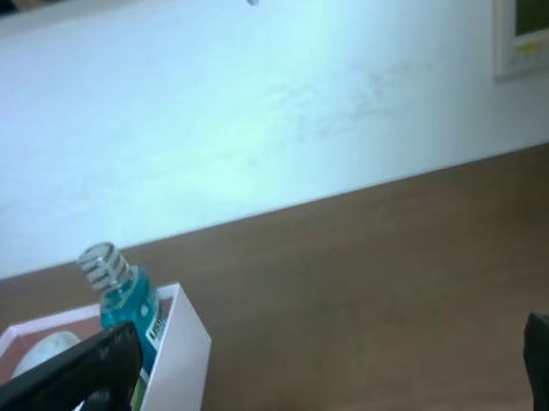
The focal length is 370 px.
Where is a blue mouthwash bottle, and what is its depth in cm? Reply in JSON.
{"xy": [119, 280], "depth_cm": 31.8}
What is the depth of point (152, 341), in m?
0.336
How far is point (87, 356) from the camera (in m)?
0.073
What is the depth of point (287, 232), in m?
0.599
